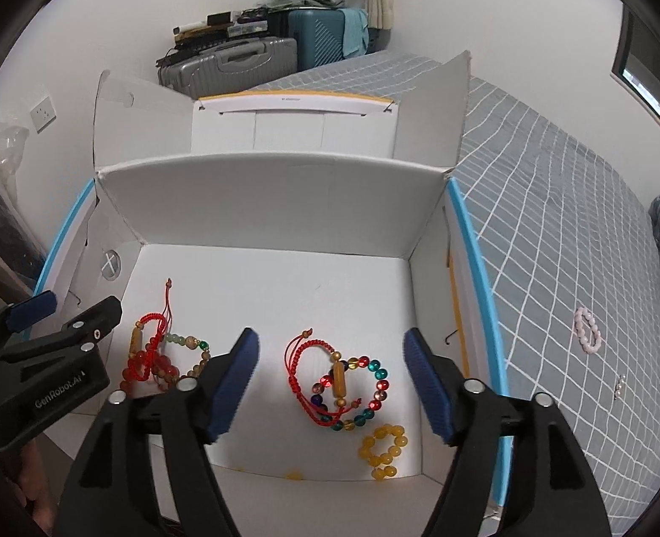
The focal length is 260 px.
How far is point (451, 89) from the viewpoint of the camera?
17.5 centimetres

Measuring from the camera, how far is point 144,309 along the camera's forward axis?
0.228m

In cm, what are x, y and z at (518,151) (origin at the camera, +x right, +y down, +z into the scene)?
(51.8, -32.3, 52.4)

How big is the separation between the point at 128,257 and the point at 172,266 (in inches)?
2.54

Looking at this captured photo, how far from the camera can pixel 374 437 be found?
18.3cm

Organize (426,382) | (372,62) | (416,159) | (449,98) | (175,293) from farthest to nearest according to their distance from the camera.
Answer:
(372,62) > (416,159) > (175,293) > (449,98) > (426,382)

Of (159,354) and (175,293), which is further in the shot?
(175,293)

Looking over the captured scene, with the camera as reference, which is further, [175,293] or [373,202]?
[175,293]

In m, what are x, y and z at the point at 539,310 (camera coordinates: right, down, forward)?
(0.272, 0.054, 0.255)

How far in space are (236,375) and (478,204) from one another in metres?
0.411

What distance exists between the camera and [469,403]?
0.206ft

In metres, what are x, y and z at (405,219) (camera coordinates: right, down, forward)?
(0.067, -0.044, 0.224)

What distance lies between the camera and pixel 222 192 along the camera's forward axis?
0.206m

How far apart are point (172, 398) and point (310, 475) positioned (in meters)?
0.168

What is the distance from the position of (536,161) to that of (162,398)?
0.839 meters

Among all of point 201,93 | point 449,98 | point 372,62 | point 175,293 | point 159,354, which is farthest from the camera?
point 372,62

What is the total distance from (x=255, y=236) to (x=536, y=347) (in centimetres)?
34.1

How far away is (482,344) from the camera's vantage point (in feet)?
0.397

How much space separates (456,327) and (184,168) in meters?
0.239

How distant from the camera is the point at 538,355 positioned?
0.217 m

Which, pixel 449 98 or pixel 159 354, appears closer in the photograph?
pixel 449 98

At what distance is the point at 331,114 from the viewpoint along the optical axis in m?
0.359

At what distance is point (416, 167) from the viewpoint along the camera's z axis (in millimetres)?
178
